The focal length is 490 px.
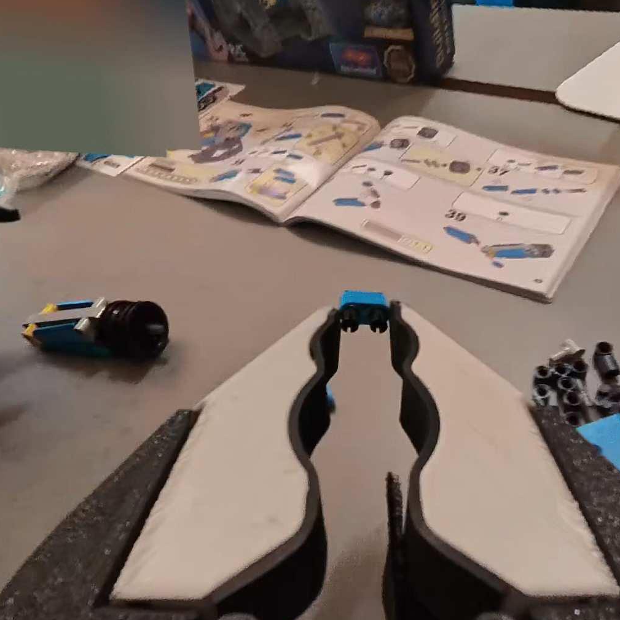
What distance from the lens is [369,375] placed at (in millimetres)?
241

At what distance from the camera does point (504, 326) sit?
0.241 m

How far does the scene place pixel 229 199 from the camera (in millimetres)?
375

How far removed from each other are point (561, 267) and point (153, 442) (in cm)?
23.7

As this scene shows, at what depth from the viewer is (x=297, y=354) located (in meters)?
0.110

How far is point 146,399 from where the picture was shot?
10.61 inches

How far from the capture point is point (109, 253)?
378 mm

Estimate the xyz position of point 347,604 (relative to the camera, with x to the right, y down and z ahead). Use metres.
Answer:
(0.014, 0.108, 0.171)

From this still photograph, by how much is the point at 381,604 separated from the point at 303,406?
0.382 ft

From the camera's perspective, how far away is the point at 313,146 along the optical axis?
15.24 inches

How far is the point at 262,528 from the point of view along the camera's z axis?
0.229ft

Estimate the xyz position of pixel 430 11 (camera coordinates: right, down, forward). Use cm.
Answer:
(9.8, -23.5, 41.3)

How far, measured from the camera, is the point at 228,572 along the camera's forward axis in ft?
0.211

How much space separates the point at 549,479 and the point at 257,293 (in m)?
0.248

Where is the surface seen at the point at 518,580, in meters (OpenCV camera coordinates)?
(0.027, 0.035, 0.058)
